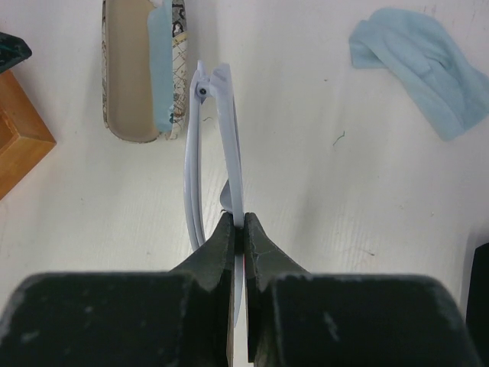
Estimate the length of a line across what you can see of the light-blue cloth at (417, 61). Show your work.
True span ~ 13.2 cm
Endpoints: (367, 20), (484, 116)
Span in the image = sqrt((484 - 367)**2 + (116 - 20)**2) = 151 px
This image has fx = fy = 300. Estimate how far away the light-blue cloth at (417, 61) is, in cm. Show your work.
Depth = focal length * true span / span in the image = 300 * 13.2 / 151 = 26.2 cm
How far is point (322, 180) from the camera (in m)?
0.285
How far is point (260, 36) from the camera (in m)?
0.306
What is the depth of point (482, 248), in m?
0.246
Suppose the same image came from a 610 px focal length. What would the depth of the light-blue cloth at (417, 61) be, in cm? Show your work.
Depth = focal length * true span / span in the image = 610 * 13.2 / 151 = 53.3 cm
